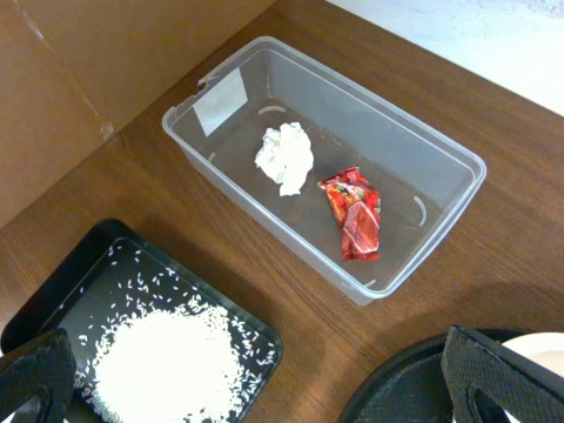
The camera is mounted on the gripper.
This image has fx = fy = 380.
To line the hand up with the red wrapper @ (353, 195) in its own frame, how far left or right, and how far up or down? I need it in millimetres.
Right: 104 mm, down: 105 mm
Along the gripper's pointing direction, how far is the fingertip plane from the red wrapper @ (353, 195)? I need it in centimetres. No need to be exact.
33 cm
